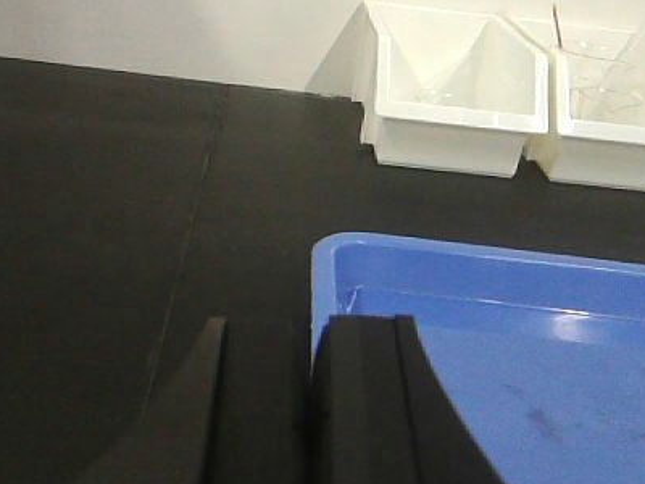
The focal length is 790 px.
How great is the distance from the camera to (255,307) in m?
0.482

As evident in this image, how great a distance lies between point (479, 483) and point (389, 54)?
63.8 centimetres

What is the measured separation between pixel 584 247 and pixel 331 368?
550mm

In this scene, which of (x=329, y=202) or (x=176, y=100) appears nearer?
(x=329, y=202)

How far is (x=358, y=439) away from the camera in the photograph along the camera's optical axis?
87 mm

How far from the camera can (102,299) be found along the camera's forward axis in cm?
46.9

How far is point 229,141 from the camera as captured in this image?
0.714 meters

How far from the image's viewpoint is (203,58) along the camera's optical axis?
861 mm

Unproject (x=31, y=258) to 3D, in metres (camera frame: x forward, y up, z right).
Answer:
(0.494, -0.010, -0.181)

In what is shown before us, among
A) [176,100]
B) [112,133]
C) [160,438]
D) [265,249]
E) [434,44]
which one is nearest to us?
[160,438]

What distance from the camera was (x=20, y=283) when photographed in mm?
469

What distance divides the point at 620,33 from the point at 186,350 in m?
0.647

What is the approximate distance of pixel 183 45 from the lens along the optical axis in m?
0.852

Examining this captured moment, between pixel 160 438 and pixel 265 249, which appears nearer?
pixel 160 438

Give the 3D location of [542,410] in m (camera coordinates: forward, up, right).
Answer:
(0.429, -0.088, 0.115)

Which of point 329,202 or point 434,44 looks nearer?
point 329,202

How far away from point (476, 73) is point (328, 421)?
2.611ft

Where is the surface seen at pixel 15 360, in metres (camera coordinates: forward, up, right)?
(0.410, -0.060, -0.156)

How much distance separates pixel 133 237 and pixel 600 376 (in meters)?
0.306

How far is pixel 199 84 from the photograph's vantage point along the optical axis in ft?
2.780

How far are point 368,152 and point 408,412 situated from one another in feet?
2.135

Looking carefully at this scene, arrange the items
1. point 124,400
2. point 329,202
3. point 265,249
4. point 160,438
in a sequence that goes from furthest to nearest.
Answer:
point 329,202
point 265,249
point 124,400
point 160,438

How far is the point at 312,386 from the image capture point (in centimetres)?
10.2
